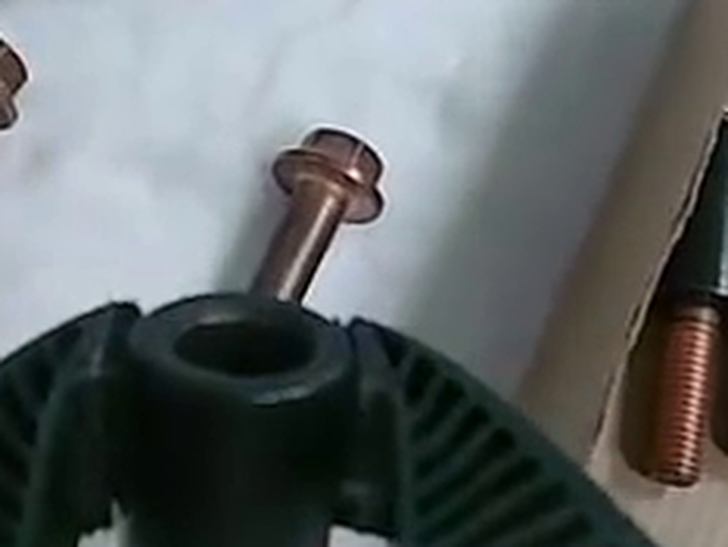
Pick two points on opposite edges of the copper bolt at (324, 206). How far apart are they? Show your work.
True size ≈ 2.8 cm
Edges: (310, 283), (338, 130)
Apparent size = √((338 − 310)² + (283 − 130)²) = 156 px
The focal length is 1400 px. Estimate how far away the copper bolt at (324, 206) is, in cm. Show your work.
Distance from the camera = focal length × true size ÷ apparent size = 1400 × 2.8 ÷ 156 = 25.1 cm
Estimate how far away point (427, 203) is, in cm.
26.1
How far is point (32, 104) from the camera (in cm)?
25.2
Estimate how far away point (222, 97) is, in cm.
26.2
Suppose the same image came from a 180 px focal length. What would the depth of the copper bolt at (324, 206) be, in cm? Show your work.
Distance from the camera = focal length × true size ÷ apparent size = 180 × 2.8 ÷ 156 = 3.2 cm
